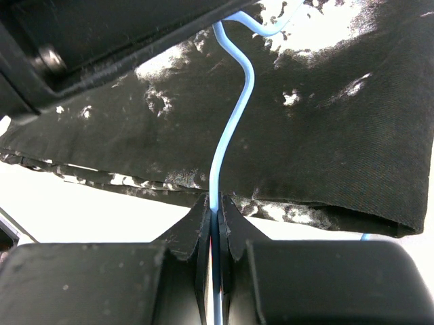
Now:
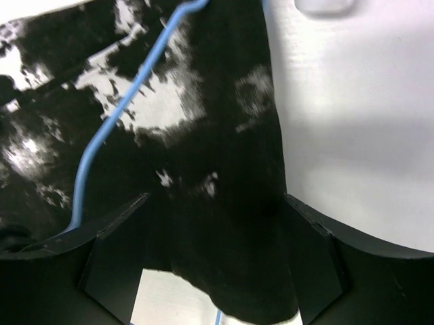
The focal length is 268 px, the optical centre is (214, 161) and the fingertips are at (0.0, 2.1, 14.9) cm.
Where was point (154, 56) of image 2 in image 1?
out of view
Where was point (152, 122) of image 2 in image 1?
[305, 43]
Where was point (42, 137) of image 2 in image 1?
[184, 45]
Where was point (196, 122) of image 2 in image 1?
[359, 37]
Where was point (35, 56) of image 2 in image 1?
out of view
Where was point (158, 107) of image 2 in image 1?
[319, 29]
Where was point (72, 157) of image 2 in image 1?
[201, 68]
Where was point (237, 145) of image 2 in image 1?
[406, 45]
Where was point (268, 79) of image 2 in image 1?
out of view
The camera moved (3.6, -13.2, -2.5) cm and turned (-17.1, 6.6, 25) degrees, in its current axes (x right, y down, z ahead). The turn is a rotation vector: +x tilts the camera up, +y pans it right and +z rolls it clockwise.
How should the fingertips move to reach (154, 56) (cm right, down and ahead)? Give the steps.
Same point in image 1: out of view, so can't triangulate
Depth by eye ≈ 16.7 cm
Right of the camera = (x - centre x) × depth / focal length = (154 - 214) × 16.7 / 268 = -3.7 cm
Down from the camera = (y - centre y) × depth / focal length = (56 - 161) × 16.7 / 268 = -6.5 cm
From the fingertips = (right, down, depth) - fingertips = (-3.7, -6.5, 16.7) - (0.0, 2.1, 14.9) = (-3.7, -8.6, 1.8) cm
Between the fingers? no
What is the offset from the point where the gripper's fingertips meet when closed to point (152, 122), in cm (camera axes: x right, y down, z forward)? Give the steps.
Same point in image 1: (305, 43)
Lens distortion: small
Corrected for the turn = (305, 43) rotated by (17.1, -6.6, -25) degrees = (200, -93)
Disparity in y = -93 - 122 = -215 px
Pixels from centre = -93 - 161 = -254 px
Depth = (focal length × move down - pixels from centre × move ahead) / disparity = (268 × (-13.2) - (-254) × (-2.5)) / (-215) = (-3537.6 - 635) / (-215) = -4172.6 / (-215) = 19.4 cm
Right of the camera = (x - centre x) × depth / focal length = (152 - 214) × 19.4 / 268 = -4.5 cm
Down from the camera = (y - centre y) × depth / focal length = (122 - 161) × 19.4 / 268 = -2.8 cm
From the fingertips = (right, down, depth) - fingertips = (-4.5, -2.8, 19.4) - (0.0, 2.1, 14.9) = (-4.5, -4.9, 4.5) cm
Between the fingers? no
